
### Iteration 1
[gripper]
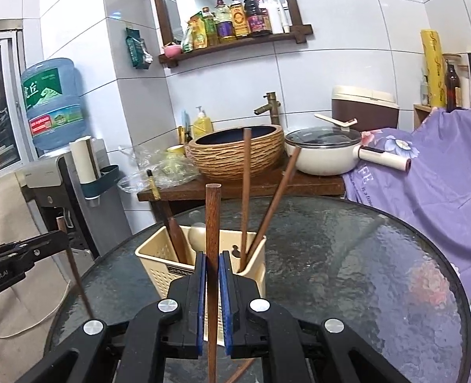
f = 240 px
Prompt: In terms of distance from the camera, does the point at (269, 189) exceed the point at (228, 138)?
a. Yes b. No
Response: b

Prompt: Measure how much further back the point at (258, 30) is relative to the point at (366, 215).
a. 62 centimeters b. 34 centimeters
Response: b


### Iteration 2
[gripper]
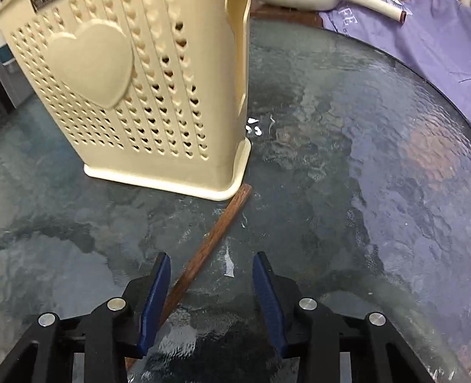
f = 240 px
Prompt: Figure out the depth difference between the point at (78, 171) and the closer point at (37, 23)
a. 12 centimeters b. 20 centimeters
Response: a

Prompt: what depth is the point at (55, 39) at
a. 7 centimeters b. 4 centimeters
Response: a

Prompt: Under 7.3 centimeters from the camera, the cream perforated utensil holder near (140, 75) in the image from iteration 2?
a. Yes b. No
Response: b

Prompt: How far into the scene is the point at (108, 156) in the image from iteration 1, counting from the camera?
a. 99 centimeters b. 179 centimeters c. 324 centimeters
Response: a

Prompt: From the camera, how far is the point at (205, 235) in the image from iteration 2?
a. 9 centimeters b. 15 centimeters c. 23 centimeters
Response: b

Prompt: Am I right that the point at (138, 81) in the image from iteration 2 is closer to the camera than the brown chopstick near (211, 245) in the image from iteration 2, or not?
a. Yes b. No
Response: a

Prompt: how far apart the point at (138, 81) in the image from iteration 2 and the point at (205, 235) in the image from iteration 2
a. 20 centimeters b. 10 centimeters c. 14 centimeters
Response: b

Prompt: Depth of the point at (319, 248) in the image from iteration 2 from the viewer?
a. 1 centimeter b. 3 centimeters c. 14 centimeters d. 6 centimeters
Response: c

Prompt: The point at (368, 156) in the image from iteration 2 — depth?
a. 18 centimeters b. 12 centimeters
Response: a

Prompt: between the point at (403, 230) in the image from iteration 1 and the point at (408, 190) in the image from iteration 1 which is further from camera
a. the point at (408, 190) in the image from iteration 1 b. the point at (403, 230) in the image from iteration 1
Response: a

